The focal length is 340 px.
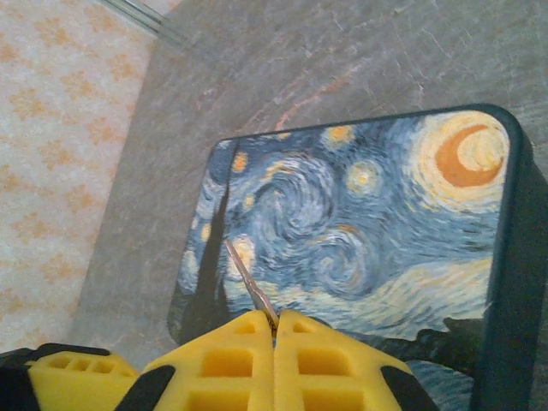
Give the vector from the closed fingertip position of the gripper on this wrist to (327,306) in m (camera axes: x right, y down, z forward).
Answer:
(0.018, 0.004, 0.033)

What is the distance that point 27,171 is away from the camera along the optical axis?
603mm

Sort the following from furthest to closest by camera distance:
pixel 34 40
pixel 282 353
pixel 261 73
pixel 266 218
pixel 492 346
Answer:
pixel 34 40 → pixel 261 73 → pixel 266 218 → pixel 492 346 → pixel 282 353

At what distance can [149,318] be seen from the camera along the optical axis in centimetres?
38.6

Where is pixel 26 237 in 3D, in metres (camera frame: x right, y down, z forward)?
(-0.461, 0.064, 0.610)

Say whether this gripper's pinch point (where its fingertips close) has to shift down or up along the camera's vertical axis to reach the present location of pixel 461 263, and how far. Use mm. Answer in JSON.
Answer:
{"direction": "up", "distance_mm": 17}

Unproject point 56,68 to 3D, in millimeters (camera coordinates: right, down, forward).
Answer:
(-414, -251, 619)

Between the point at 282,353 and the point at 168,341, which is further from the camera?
the point at 168,341

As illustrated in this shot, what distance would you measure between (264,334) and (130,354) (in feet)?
1.304

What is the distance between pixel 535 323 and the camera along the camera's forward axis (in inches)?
5.08

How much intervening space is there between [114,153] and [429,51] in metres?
0.656

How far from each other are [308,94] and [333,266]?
19.0cm

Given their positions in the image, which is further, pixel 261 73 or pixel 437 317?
pixel 261 73

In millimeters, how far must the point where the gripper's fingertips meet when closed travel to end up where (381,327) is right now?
38

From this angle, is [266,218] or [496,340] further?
[266,218]

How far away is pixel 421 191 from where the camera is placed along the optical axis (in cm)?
11.2

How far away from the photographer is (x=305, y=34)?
12.04 inches

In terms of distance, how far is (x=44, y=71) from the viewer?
608 millimetres

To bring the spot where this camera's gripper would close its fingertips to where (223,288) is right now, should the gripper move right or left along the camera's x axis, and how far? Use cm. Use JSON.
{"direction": "left", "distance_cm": 2.8}

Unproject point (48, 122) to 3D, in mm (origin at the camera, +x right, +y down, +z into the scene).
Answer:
(-427, -150, 618)

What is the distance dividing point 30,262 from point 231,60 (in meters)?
0.539

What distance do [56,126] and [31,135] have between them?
0.045 m

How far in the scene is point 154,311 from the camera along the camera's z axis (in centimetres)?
38.2

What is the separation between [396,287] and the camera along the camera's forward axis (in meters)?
0.110

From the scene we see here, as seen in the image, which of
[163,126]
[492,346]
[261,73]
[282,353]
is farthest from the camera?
[163,126]

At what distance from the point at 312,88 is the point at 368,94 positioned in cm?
6.0

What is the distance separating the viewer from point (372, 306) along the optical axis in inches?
4.49
